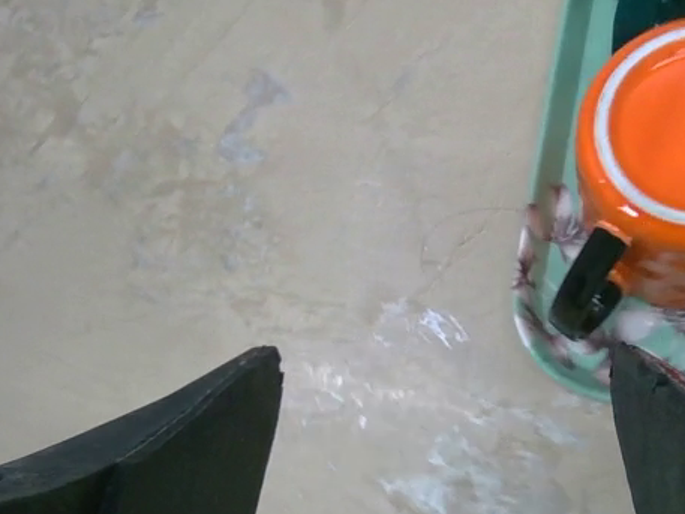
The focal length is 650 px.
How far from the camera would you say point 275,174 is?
0.364 m

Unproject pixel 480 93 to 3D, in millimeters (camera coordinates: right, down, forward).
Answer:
(70, -83, 326)

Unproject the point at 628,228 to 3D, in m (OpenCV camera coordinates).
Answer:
(0.092, -0.009, 0.198)

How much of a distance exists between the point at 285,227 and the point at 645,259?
19.4cm

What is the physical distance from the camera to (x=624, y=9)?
0.245 m

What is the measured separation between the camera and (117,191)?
0.407 m

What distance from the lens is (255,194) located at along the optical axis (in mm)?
365

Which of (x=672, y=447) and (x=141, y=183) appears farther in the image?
(x=141, y=183)

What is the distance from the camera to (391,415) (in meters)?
0.300

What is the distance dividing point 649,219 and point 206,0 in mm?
323

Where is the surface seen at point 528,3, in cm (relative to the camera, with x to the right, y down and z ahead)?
(9.6, -13.1, 32.8)

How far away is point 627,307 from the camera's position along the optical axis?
265mm

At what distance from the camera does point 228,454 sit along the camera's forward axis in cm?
11.0

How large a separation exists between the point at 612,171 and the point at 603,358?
9.9 centimetres

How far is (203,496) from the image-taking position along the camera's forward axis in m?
0.100

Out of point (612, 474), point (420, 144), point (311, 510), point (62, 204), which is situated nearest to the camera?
point (612, 474)

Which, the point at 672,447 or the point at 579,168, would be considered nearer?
the point at 672,447

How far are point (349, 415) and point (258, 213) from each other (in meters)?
0.121

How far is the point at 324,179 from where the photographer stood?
1.148 feet

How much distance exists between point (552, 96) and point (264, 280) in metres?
0.171

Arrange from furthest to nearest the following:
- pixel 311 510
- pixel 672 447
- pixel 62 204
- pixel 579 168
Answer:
1. pixel 62 204
2. pixel 311 510
3. pixel 579 168
4. pixel 672 447

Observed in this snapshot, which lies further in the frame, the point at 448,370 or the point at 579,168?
the point at 448,370

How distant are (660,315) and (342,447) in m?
0.156
